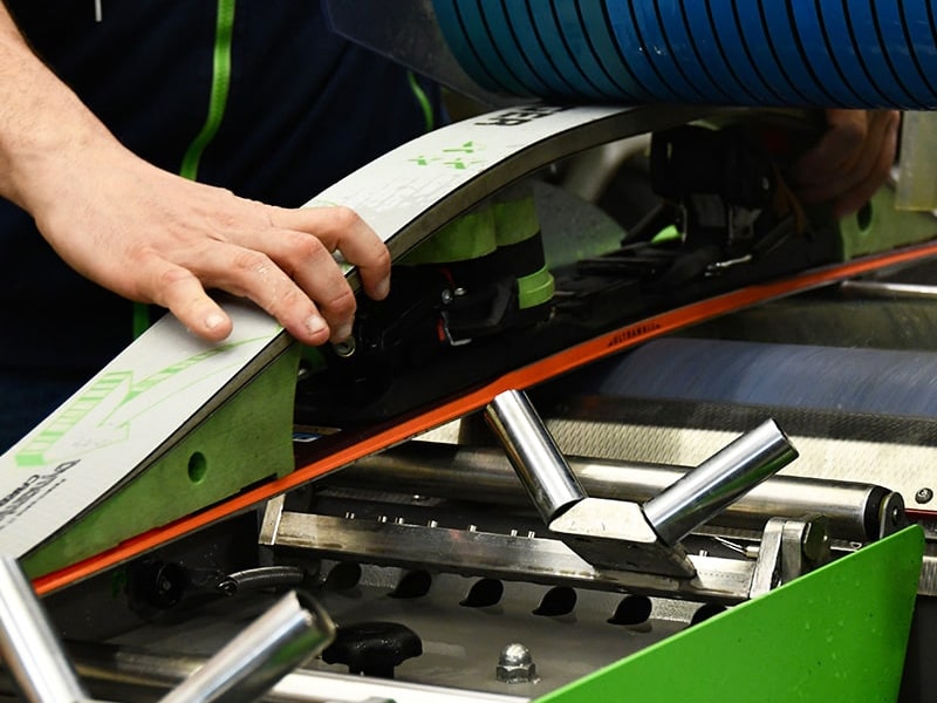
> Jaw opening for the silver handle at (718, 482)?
roughly 22 mm
